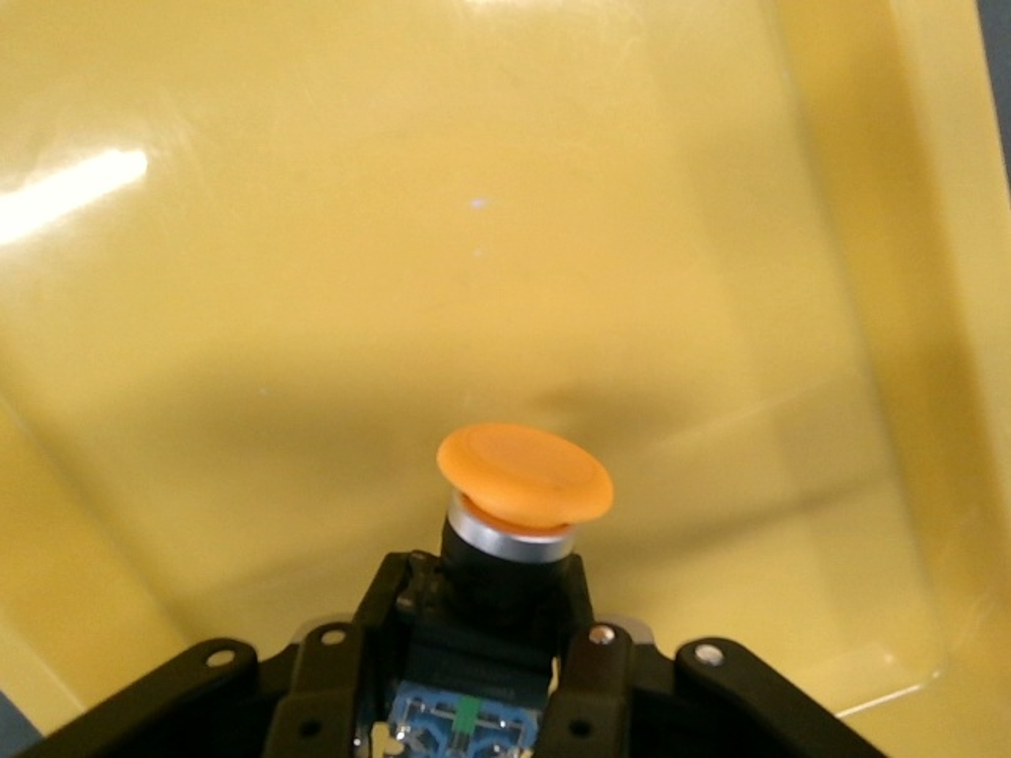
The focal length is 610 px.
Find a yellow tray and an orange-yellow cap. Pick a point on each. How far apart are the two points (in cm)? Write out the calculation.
Yellow tray: at (692, 237), depth ≈ 15.5 cm
Orange-yellow cap: at (522, 474), depth ≈ 13.0 cm
Offset across the image ≈ 7.1 cm
Depth offset = 15.5 - 13.0 = 2.5 cm
Straight-line distance = √(offset across the image² + depth offset²) = √(7.1² + 2.5²) = 7.5 cm
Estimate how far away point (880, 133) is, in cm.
13.7
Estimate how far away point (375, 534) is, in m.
0.18
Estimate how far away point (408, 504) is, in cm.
17.5
